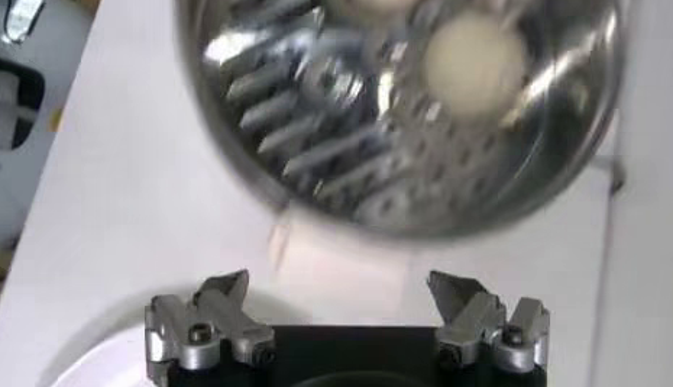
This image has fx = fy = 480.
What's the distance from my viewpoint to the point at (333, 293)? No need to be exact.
294 mm
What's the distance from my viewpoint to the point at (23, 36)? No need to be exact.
943 mm
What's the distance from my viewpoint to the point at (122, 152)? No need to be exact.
464 mm
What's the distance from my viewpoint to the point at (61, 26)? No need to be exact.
947 mm
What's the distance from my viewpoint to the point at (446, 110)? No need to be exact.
364 mm
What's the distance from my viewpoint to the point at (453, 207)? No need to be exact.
362 mm
